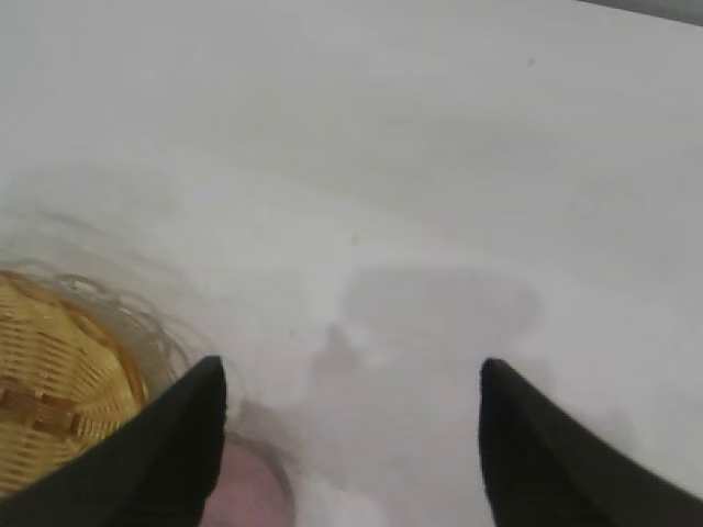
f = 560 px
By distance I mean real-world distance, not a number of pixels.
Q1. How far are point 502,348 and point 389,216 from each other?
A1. approx. 3.2 in

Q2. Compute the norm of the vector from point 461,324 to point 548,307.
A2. approx. 1.6 in

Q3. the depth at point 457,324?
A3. approx. 10.4 in

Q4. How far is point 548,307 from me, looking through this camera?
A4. approx. 10.2 in

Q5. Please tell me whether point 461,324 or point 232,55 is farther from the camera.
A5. point 232,55

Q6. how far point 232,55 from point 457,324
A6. approx. 7.5 in

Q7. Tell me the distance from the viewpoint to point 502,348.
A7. approx. 10.2 in

